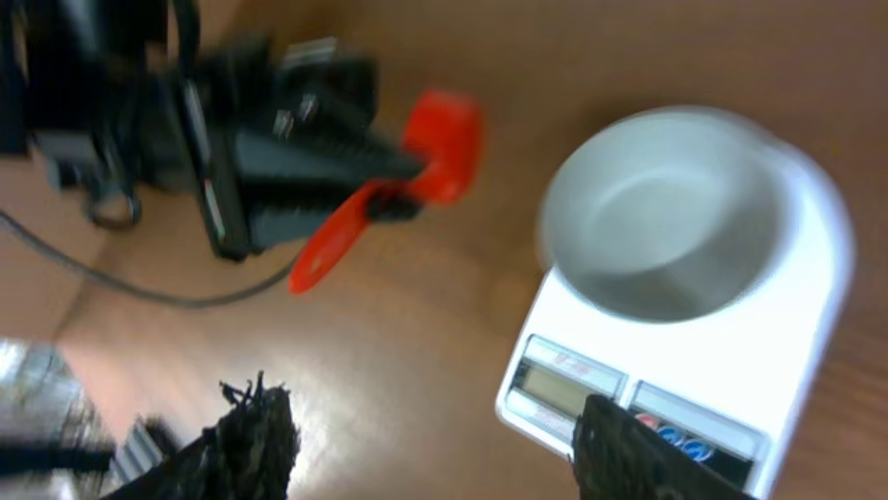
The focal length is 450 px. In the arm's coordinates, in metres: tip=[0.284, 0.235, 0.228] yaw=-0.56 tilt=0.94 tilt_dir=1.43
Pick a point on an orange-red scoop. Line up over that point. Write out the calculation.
Orange-red scoop: at (441, 134)
Spot straight below the gripper: (622, 432)
Error right in the image ≈ -0.034 m
Error up in the image ≈ 0.125 m
Image right, in the arm's axes = (cos(yaw), sin(yaw)) = (cos(-0.56), sin(-0.56)) = (0.847, -0.531)
Image up, in the arm's axes = (-sin(yaw), cos(yaw)) = (0.531, 0.847)
Move = error right × image right + error up × image up = -0.034 × (0.847, -0.531) + 0.125 × (0.531, 0.847) = (0.038, 0.124) m
Target = tip + move = (0.284, 0.235) + (0.038, 0.124) = (0.322, 0.359) m
Distance to move = √(0.038² + 0.124²) = 0.130 m
Lined up before the move (within 0.02 m)? 0.130 ≥ 0.02, so no
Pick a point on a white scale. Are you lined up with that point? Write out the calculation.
White scale: at (711, 375)
Spot straight below the gripper: (622, 432)
Error right in the image ≈ 0.055 m
Error up in the image ≈ 0.027 m
Image right, in the arm's axes = (cos(yaw), sin(yaw)) = (cos(-0.56), sin(-0.56)) = (0.847, -0.531)
Image up, in the arm's axes = (-sin(yaw), cos(yaw)) = (0.531, 0.847)
Move = error right × image right + error up × image up = 0.055 × (0.847, -0.531) + 0.027 × (0.531, 0.847) = (0.061, -0.006) m
Target = tip + move = (0.284, 0.235) + (0.061, -0.006) = (0.345, 0.229) m
Distance to move = √(0.061² + (-0.006)²) = 0.061 m
Lined up (within 0.02 m)? 0.061 ≥ 0.02, so no
